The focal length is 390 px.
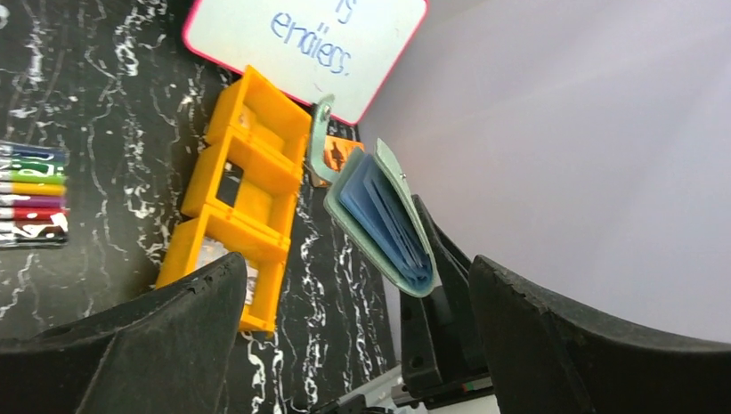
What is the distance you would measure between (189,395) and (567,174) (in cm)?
74.6

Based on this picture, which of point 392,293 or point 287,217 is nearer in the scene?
point 287,217

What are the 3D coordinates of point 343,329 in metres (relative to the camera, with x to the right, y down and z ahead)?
(-0.043, 0.234, 0.729)

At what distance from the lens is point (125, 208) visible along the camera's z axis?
0.45m

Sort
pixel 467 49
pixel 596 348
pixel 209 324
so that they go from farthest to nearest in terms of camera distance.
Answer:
1. pixel 467 49
2. pixel 209 324
3. pixel 596 348

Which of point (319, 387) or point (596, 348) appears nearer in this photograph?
point (596, 348)

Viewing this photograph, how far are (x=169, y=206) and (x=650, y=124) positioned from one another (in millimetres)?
756

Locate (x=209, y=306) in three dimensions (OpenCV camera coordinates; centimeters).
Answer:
(-4.5, 2.9, 11.0)

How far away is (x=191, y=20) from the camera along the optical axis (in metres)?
0.54

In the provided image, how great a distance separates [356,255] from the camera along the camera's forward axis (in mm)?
819

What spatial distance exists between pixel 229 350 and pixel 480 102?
78.8 centimetres

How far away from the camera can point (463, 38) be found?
0.84 m

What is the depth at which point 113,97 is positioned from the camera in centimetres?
47.2

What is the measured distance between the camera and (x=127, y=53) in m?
0.50

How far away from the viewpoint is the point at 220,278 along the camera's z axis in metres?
0.12

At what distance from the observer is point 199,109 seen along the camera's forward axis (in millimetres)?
576

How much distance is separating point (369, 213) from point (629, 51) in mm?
713

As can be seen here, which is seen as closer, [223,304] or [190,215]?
[223,304]

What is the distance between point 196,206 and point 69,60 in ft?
0.72

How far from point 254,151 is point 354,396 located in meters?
0.47

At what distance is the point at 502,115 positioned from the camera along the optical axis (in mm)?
783

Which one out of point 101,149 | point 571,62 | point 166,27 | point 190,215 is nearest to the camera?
point 101,149

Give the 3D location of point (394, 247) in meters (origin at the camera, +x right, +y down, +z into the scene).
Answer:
(0.015, 0.021, 0.198)
